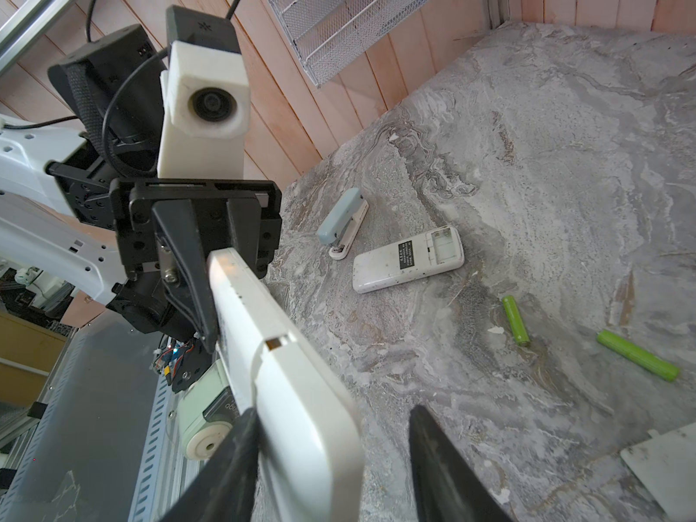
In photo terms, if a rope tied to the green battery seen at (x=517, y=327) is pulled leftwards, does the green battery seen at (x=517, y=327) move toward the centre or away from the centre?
Toward the centre.
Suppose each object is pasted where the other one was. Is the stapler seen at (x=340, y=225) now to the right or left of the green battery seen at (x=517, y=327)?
Right.
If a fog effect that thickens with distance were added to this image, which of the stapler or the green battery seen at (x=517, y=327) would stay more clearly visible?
The green battery.
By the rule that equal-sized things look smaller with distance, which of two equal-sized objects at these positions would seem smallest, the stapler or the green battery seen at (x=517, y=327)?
The stapler.
